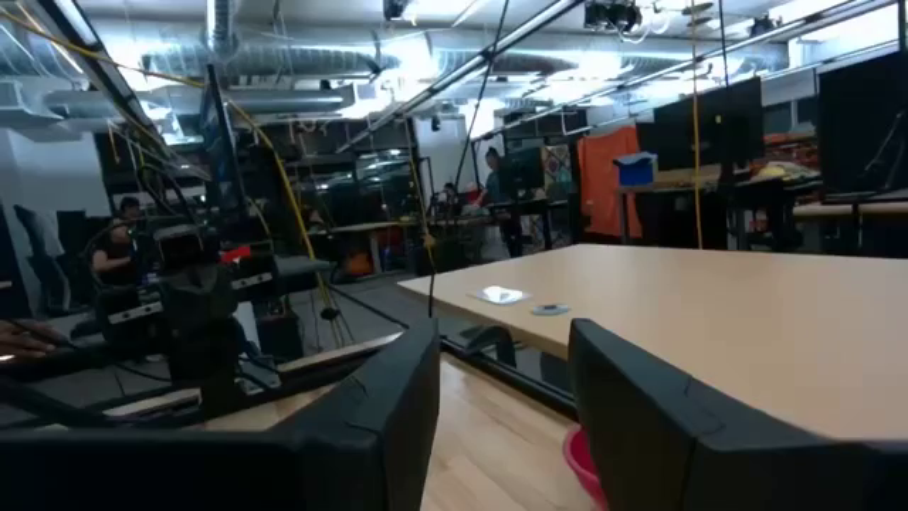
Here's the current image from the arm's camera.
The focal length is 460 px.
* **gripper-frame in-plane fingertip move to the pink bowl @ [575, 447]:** right by 8.7 cm, down by 22.6 cm
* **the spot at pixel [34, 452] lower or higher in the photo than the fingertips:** lower
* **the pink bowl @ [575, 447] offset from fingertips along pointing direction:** 20.6 cm
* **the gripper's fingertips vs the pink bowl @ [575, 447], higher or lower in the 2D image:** higher
